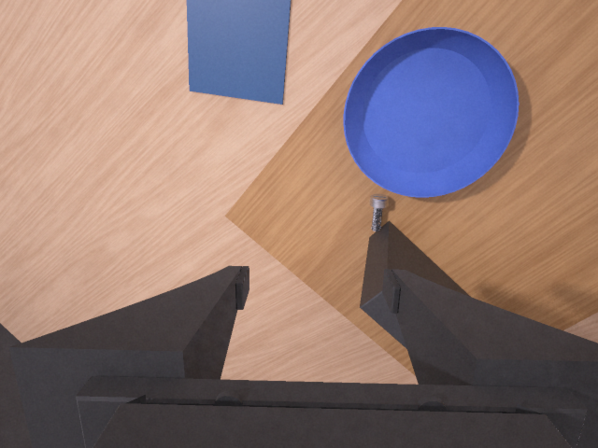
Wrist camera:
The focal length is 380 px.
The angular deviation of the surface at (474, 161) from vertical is 33 deg.
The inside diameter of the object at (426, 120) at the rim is 4.4 inches.
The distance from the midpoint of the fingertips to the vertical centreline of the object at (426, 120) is 2.1 inches.
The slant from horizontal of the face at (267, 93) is 0 deg.
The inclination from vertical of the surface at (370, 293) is 1 deg.
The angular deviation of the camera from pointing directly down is 29 deg.
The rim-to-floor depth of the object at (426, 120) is 0.9 inches.
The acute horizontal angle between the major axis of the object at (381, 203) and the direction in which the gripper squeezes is 90 deg.
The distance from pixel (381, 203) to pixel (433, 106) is 3.2 inches.
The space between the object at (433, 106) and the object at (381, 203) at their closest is 0.6 inches.
